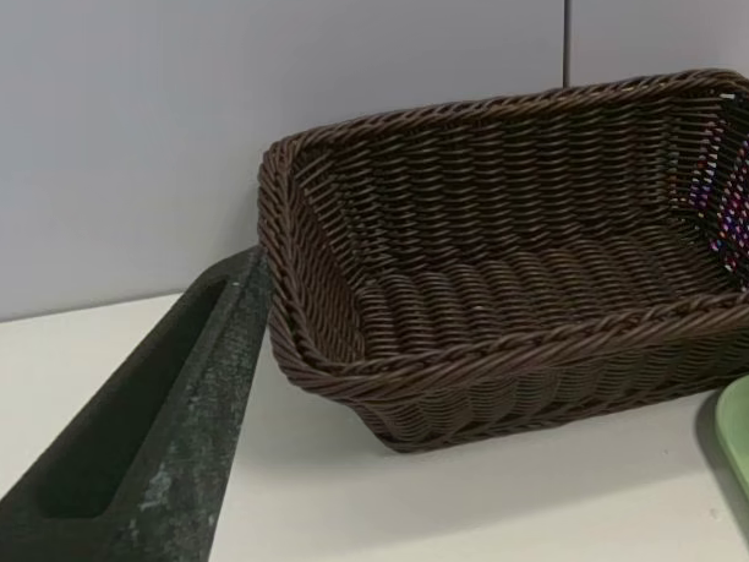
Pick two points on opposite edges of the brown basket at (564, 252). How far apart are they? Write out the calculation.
Physical size ≈ 18.8 cm
Edges: (549, 92), (611, 410)
Size in pixels = √((611 - 549)² + (410 - 92)²) = 324 px
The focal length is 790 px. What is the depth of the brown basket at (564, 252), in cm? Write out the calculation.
Depth = focal length · physical size / size in pixels = 790 · 18.8 / 324 = 45.8 cm
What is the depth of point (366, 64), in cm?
43.6
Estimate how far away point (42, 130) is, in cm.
42.1
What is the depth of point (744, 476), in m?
0.375
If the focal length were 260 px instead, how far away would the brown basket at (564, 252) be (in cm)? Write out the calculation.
Depth = focal length · physical size / size in pixels = 260 · 18.8 / 324 = 15.1 cm
